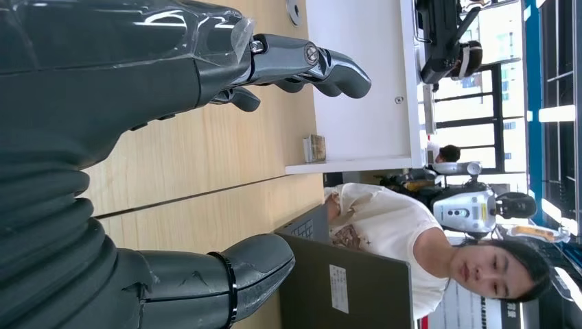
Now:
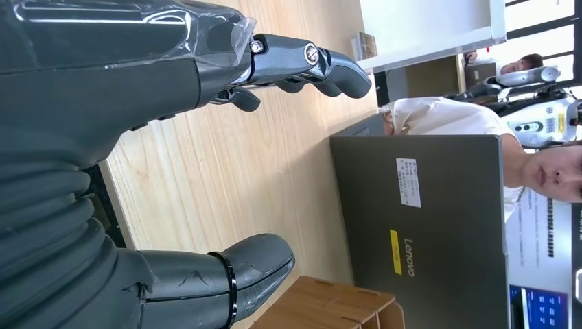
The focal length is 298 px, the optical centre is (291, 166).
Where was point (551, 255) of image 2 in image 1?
out of view
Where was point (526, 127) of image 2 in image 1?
[456, 213]
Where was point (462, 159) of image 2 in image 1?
[381, 277]
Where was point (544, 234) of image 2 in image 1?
[477, 309]
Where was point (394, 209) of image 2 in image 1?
[326, 311]
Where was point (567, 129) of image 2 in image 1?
[488, 217]
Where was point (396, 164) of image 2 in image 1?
[329, 270]
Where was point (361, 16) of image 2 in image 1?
[314, 118]
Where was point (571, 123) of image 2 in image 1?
[491, 212]
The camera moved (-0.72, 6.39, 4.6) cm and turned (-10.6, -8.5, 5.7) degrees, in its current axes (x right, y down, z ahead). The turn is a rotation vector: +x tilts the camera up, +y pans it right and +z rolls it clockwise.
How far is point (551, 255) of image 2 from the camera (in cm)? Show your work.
Same point in image 1: out of view, so can't triangulate
Depth by eye ~ 446.5 cm
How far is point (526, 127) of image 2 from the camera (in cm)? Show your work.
Same point in image 1: (456, 213)
Lens distortion: small
With the camera's turn undone = (456, 213) rotated by (10.6, 8.5, -5.7) degrees = (519, 139)
Shift in y = 139 - 127 = 12 px
Pixels from centre = 139 - 166 = -27 px
Depth = (focal length * move down - pixels from centre * move ahead) / shift = (298 * 6.39 - (-27) * 4.6) / 12 = (1904.22 - (-124.2)) / 12 = 2028.42 / 12 = 169.0 cm
